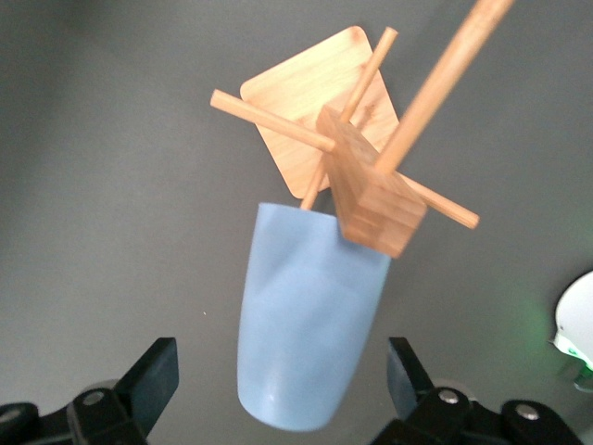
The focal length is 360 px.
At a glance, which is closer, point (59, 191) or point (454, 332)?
point (59, 191)

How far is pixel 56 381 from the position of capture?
63.2 centimetres

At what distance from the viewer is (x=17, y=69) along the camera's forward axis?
440 millimetres

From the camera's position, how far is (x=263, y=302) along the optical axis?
172mm

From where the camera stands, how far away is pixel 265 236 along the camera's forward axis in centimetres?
17.2

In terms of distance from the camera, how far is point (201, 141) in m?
0.470

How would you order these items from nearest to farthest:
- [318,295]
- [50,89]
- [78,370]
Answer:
[318,295] → [50,89] → [78,370]

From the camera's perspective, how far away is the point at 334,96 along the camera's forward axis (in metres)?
0.438

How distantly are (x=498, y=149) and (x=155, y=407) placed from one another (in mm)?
491

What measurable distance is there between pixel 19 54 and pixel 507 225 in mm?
675

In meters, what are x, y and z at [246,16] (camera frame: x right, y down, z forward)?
(-0.062, -0.241, 0.414)

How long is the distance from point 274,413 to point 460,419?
0.349ft

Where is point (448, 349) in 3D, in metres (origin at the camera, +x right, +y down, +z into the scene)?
(0.248, 0.208, 0.591)

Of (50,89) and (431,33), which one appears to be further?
(50,89)

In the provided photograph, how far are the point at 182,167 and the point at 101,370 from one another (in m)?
0.407

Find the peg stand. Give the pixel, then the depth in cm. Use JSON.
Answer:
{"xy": [371, 185], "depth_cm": 13.7}

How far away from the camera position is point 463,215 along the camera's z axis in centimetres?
23.2

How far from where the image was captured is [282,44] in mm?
425
